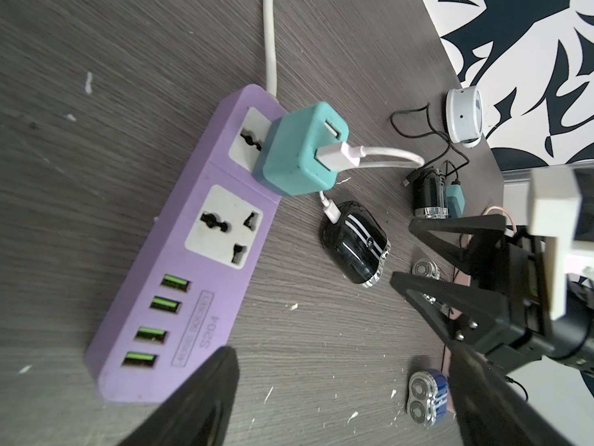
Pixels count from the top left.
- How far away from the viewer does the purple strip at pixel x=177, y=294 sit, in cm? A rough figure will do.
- Depth: 14 cm.
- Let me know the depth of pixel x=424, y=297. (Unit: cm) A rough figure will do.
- Roughly 20 cm from the viewpoint.
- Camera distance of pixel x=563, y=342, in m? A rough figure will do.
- The camera is 0.17 m from pixel x=563, y=342.
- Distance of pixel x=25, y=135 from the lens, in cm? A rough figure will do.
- Approximately 13 cm.
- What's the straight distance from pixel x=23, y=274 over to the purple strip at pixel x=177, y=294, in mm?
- approx 58 mm
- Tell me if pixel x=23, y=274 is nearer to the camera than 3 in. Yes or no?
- no
